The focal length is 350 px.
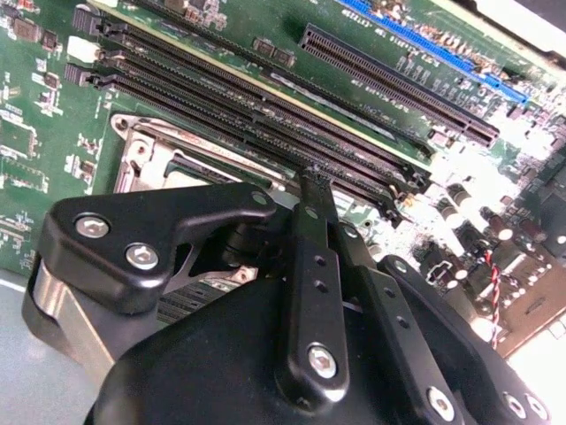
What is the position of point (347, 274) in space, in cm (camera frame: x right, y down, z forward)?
(1.9, 1.9, 10.5)

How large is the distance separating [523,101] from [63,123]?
19.7cm

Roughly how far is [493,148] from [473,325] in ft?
0.28

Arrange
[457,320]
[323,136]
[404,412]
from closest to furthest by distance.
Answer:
[404,412] < [457,320] < [323,136]

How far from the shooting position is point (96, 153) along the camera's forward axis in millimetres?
166

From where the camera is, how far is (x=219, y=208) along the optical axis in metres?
0.10

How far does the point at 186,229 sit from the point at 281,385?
1.79 inches

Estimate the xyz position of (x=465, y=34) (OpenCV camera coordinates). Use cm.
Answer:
(4.4, -4.2, 8.3)

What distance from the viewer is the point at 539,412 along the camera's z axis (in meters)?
0.08

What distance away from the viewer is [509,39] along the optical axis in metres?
0.07

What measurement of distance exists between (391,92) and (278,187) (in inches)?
2.53

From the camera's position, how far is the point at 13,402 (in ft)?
0.53

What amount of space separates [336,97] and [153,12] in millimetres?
79

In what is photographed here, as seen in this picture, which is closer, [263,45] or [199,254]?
[199,254]

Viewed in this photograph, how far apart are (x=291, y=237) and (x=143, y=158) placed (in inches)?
3.65

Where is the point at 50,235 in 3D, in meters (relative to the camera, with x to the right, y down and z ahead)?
(-0.045, 0.005, 0.068)

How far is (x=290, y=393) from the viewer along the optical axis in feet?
0.20

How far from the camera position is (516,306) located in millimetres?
174

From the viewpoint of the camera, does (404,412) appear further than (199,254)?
No

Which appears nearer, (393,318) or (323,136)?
(393,318)

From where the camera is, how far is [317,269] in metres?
0.09

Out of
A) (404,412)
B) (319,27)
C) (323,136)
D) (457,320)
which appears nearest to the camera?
(404,412)

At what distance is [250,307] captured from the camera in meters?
0.08
